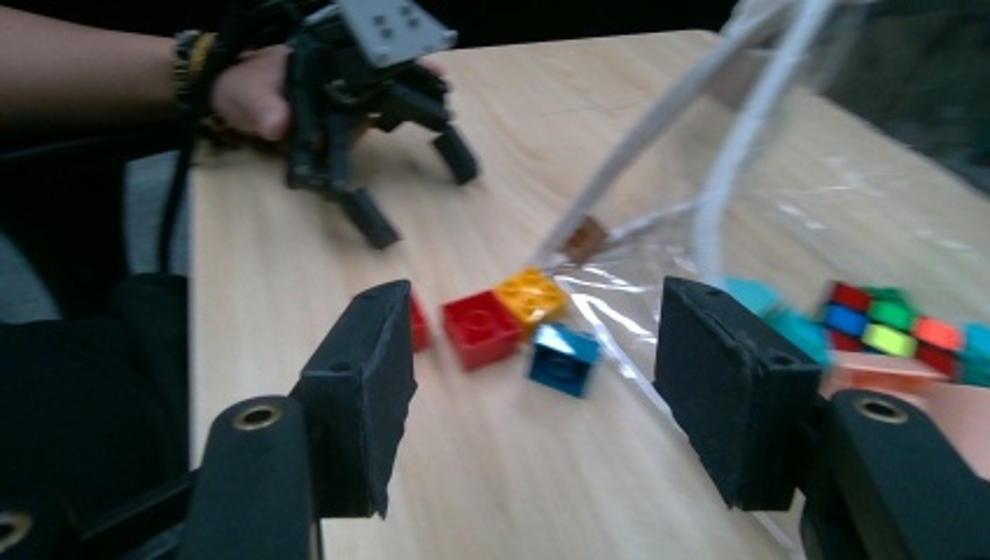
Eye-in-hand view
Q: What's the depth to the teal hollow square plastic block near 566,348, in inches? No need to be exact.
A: 9
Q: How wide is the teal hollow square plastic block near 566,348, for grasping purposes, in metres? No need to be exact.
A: 0.03
